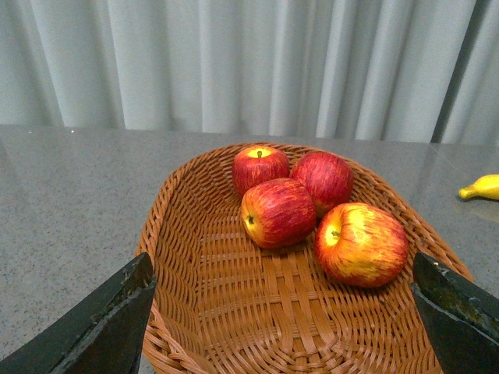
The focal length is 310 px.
Query: Which way, up or down in the image, would the banana located at (486, 187) have to slide to end up at the red apple located at (361, 245)?
Result: Down
Query: Seen from the camera, does the banana located at (486, 187) appear farther or closer than the red apple located at (361, 245)?
Result: Farther
Query: Check this for me: is the red apple located at (361, 245) wider than 50 millimetres? (yes/no)
Result: Yes
